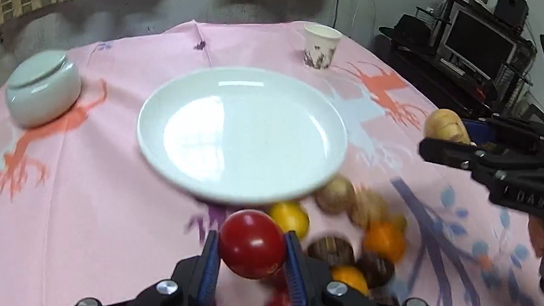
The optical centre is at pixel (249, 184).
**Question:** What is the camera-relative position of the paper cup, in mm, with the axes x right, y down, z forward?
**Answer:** (129, -233, 429)

